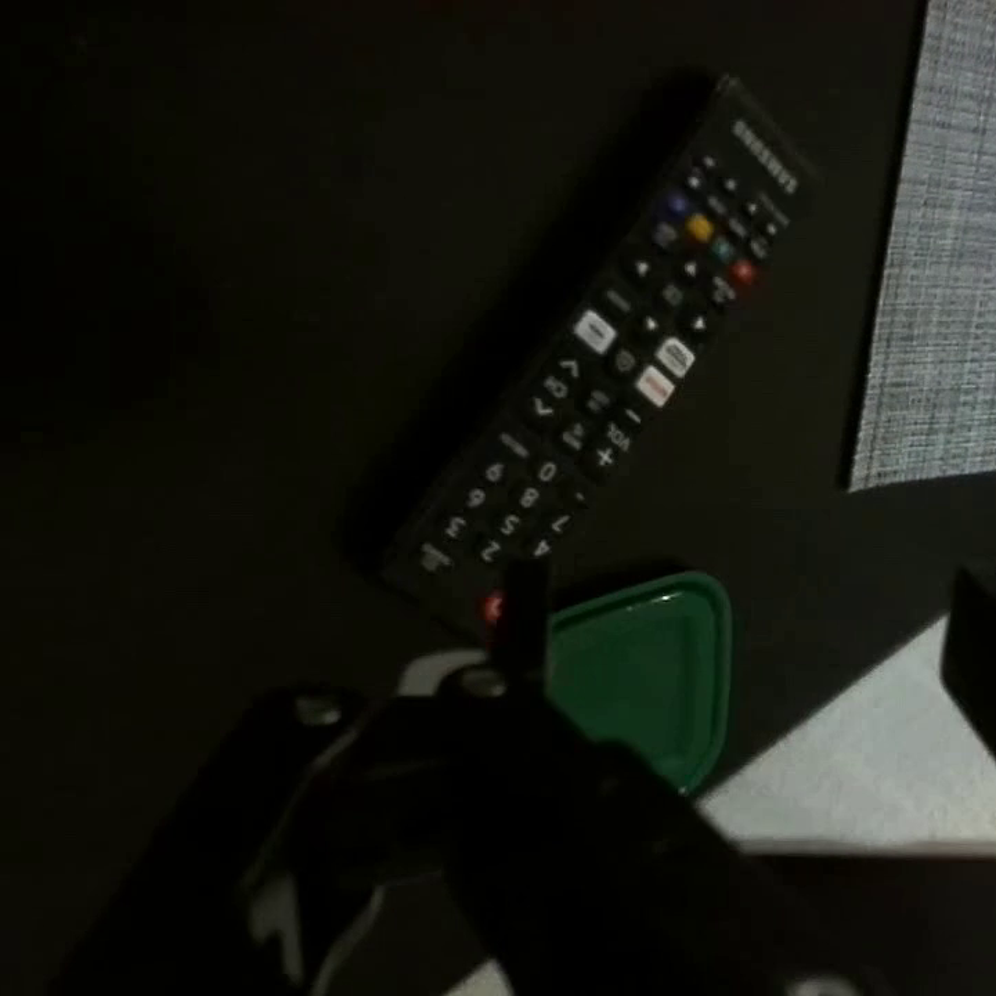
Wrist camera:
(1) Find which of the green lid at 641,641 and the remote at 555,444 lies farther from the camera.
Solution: The green lid.
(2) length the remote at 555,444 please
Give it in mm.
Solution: 169 millimeters.
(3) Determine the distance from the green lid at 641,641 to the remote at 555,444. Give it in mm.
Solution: 81 millimeters.
